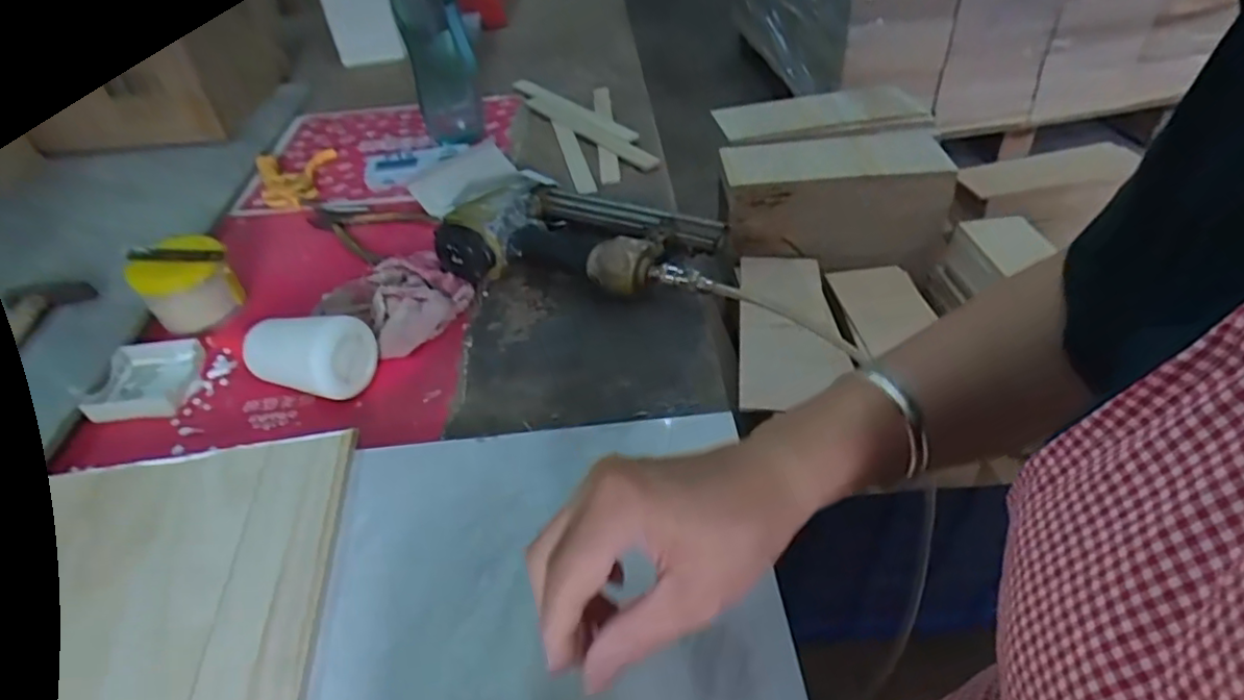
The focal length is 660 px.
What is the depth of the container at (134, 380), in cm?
56.6
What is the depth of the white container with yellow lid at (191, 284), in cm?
61.1
